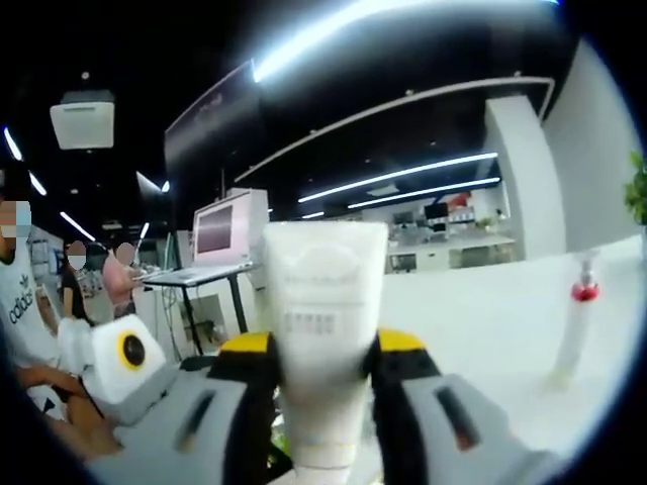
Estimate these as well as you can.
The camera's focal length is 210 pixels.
From the lens, the spot at pixel column 276, row 289 is about 0.3 ft away.
The spot at pixel column 419, row 122 is at a depth of 8.5 ft.
In the comparison between the spot at pixel column 438, row 207 and the spot at pixel column 408, row 139, the closer to the camera is the spot at pixel column 408, row 139.
Seen from the camera, the spot at pixel column 377, row 139 lies at a depth of 10.4 ft.
